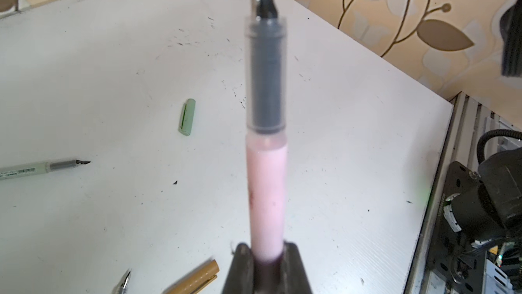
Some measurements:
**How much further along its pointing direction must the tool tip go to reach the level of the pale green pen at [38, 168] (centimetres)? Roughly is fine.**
roughly 18cm

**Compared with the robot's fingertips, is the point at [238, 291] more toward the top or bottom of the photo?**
bottom

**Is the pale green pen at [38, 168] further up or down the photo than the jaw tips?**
up

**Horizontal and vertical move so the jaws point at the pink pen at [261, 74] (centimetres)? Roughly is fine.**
0cm to the left, 7cm up

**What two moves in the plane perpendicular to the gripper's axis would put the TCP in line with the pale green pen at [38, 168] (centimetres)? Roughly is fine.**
27cm to the left, 10cm down

